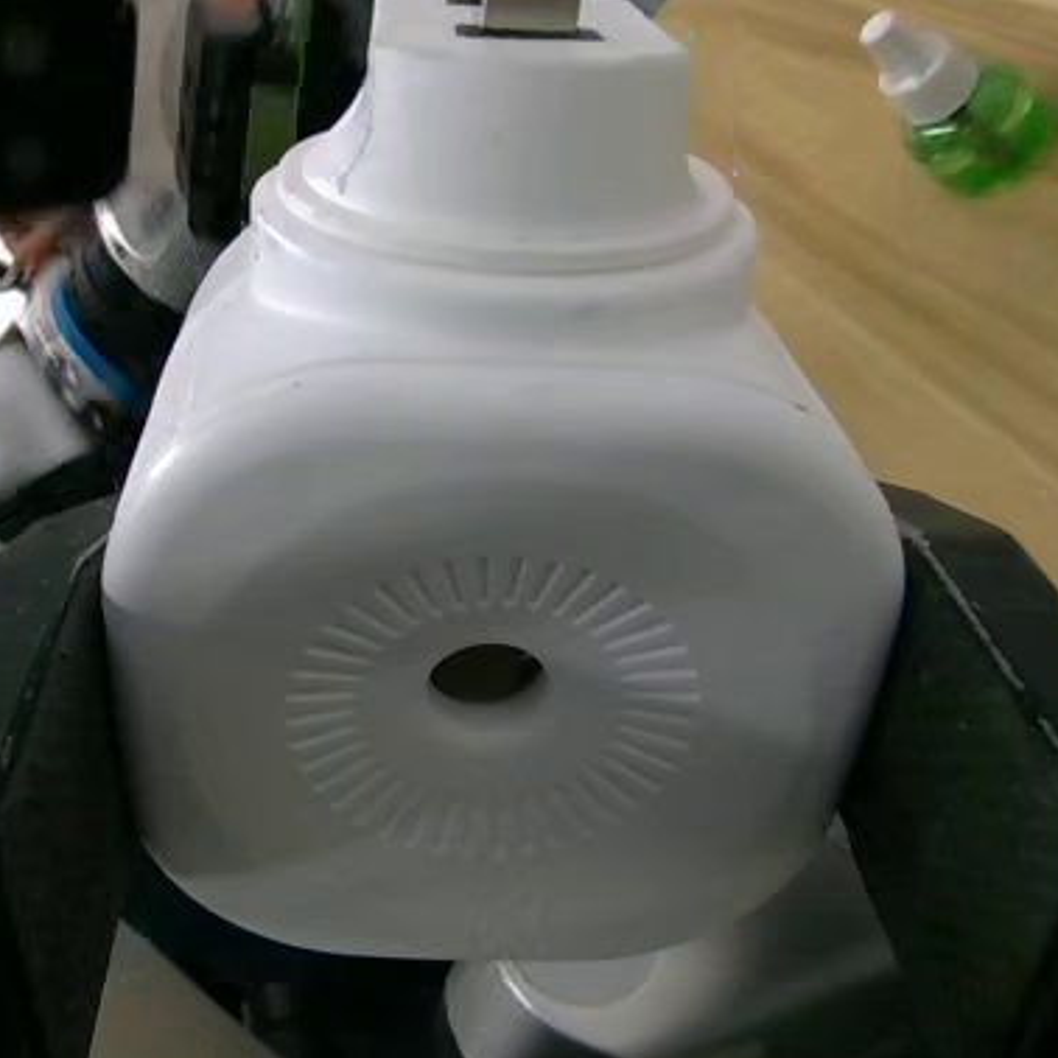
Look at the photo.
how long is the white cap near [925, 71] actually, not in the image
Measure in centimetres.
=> 4.6 centimetres
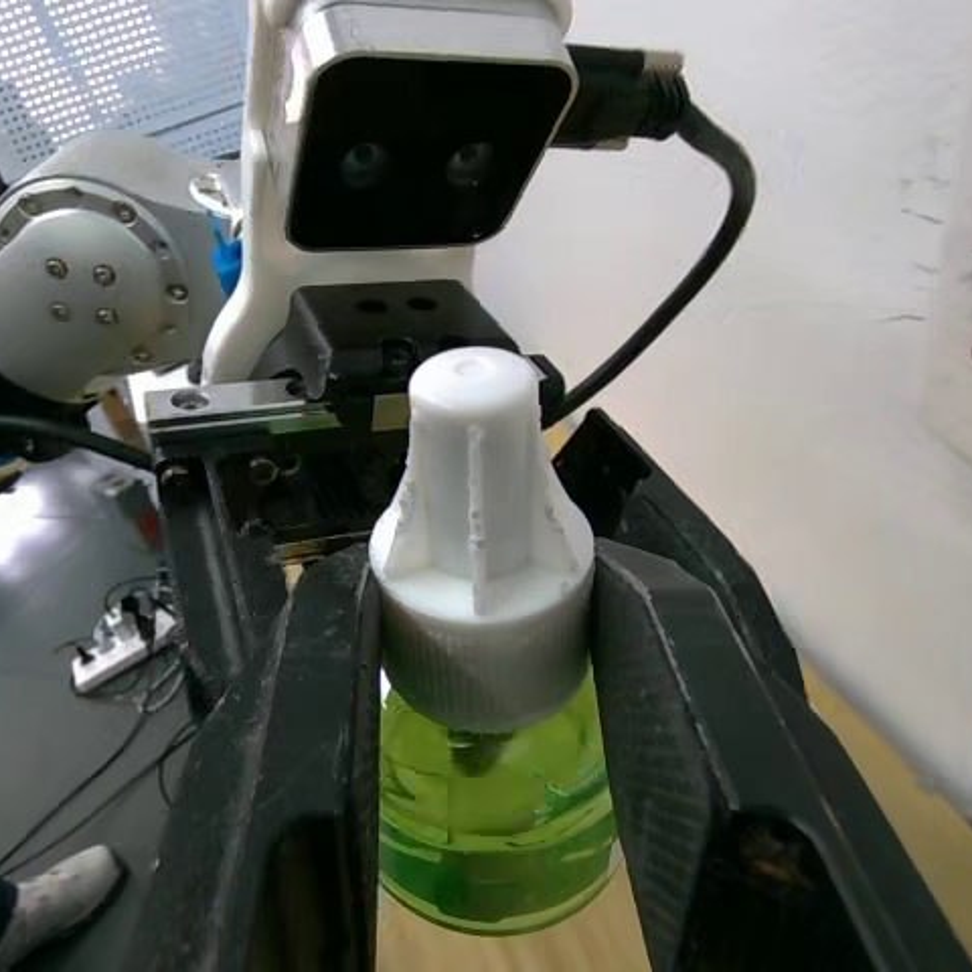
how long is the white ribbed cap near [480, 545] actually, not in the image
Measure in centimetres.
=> 4.6 centimetres
